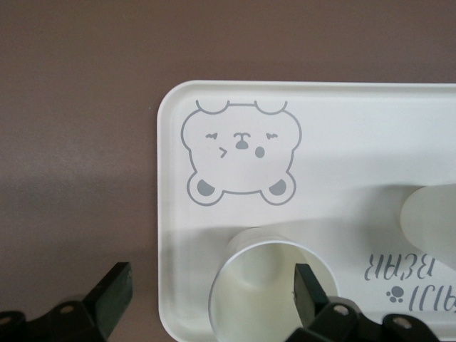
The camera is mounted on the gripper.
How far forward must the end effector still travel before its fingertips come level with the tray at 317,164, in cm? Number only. 8.2
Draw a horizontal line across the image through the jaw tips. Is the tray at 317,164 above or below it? above
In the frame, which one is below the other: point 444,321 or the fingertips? point 444,321
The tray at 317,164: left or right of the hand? right
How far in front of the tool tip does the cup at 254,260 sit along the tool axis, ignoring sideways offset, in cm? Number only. 7.4
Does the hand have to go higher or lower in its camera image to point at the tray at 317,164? up
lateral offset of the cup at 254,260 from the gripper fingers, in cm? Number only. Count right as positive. +3.1
